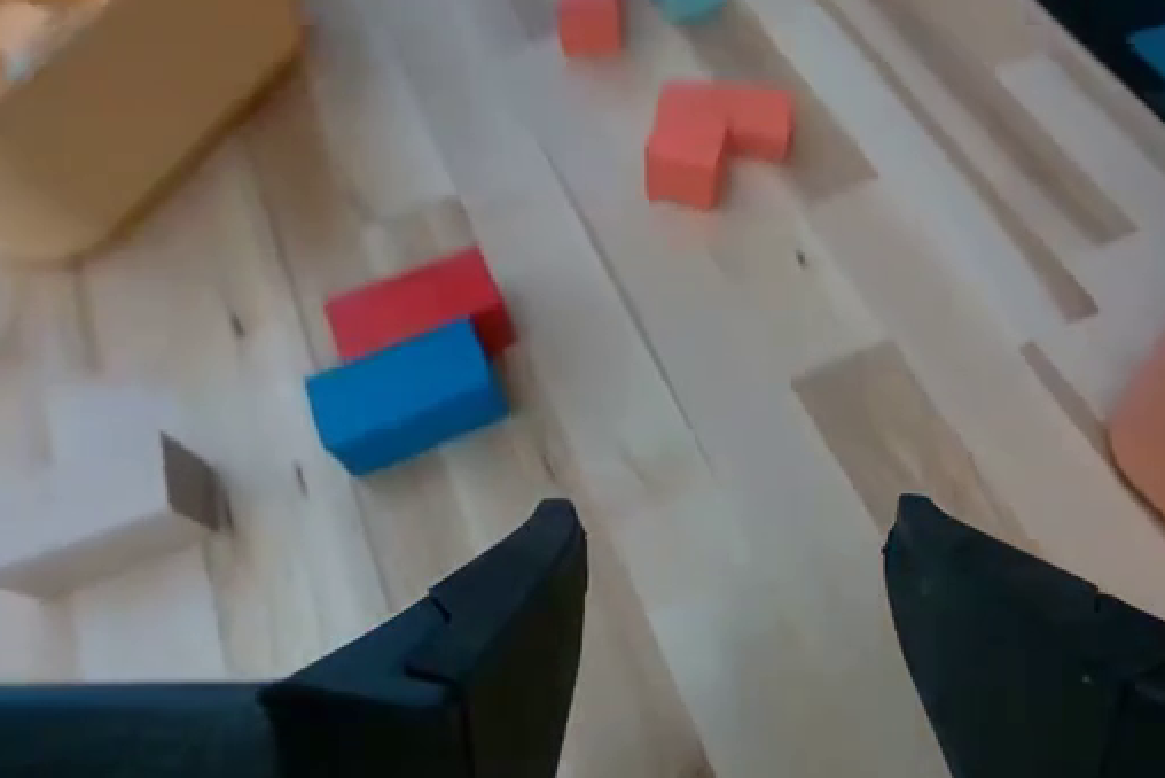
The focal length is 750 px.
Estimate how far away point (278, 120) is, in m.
0.347
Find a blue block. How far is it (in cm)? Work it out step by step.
Pixel: (416, 393)
Opposite edges: (319, 433), (490, 367)
Span in pixels = √((490 - 319)² + (433 - 367)²) = 183 px
Actual span ≈ 6.0 cm
Distance = focal length · actual span / span in pixels = 750 · 6.0 / 183 = 24.6 cm
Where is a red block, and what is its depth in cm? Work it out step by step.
Pixel: (407, 306)
Opposite edges: (337, 350), (500, 296)
Span in pixels = √((500 - 337)² + (350 - 296)²) = 172 px
Actual span ≈ 6.0 cm
Distance = focal length · actual span / span in pixels = 750 · 6.0 / 172 = 26.2 cm
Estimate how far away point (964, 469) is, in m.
0.271
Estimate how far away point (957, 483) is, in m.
0.269
